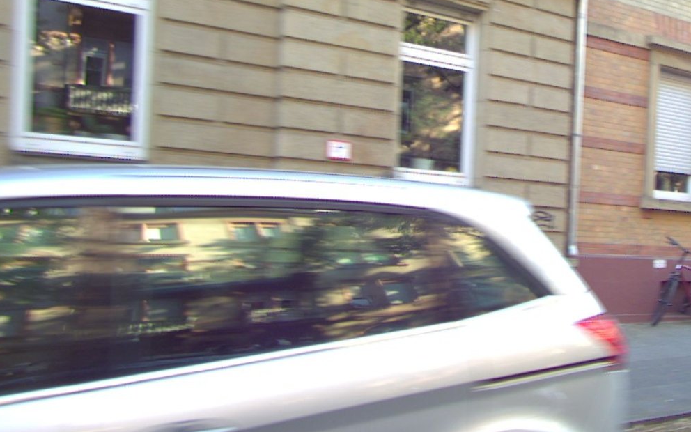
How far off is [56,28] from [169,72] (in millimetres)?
1312

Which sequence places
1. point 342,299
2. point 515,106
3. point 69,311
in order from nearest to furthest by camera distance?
point 342,299
point 69,311
point 515,106

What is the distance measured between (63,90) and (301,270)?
943 cm

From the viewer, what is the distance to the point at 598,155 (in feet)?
30.0

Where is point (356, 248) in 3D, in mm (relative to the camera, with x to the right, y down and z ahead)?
(42, 99, 2207)

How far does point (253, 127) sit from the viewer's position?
24.2ft

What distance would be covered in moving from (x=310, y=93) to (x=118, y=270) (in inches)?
226

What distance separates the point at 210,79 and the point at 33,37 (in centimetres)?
174

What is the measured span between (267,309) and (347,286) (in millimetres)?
973

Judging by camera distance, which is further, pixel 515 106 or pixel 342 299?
pixel 515 106

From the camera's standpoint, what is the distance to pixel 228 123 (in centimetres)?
729

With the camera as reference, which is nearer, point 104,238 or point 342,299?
point 104,238

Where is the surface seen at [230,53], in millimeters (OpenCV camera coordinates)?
(-1128, -1586, 7299)

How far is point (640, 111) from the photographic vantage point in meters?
9.38

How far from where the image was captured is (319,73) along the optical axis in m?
7.53

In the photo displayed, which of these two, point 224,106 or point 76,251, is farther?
point 224,106

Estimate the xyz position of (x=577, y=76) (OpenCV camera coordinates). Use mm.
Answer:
(3165, -1835, 9016)

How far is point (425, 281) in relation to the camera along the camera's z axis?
89.3 inches

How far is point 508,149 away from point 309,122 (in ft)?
8.53

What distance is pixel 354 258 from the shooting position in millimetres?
2146

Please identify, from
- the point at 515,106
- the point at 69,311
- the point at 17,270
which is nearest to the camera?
the point at 17,270

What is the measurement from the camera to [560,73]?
28.6 feet

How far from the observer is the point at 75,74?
37.8 feet
